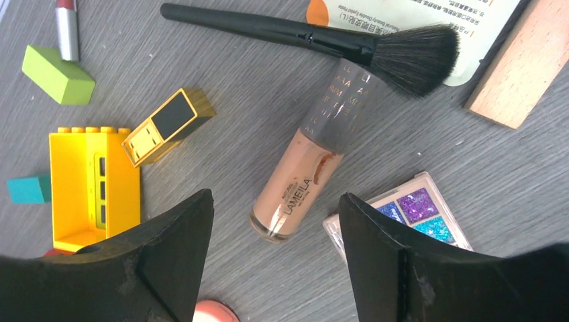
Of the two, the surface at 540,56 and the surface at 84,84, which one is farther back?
the surface at 84,84
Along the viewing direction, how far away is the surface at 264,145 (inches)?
around 8 inches
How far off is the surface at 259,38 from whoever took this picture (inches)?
around 7 inches
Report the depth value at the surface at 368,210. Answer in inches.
around 4 inches
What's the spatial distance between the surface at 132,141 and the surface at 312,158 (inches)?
around 6 inches
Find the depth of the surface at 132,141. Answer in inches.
around 9 inches
